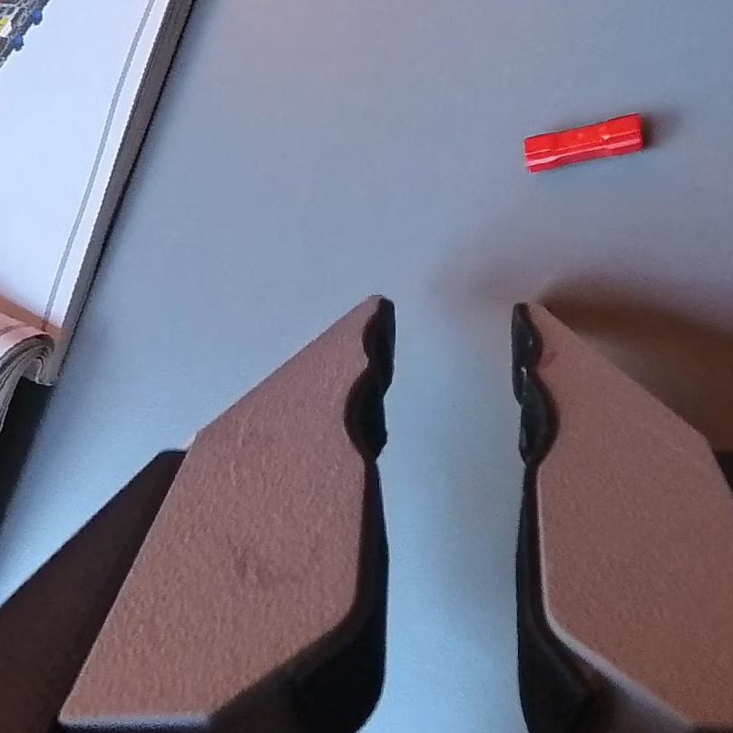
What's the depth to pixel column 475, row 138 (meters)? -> It's 0.166 m away.
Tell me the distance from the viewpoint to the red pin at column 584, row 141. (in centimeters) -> It's about 14.6 cm away.
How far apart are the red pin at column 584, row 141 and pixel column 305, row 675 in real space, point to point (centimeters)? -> roughly 12.0 cm
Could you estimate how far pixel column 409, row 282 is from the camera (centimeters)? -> Depth: 16.8 cm.
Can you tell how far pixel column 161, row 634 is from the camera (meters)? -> I'd say 0.074 m.
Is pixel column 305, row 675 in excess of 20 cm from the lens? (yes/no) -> no
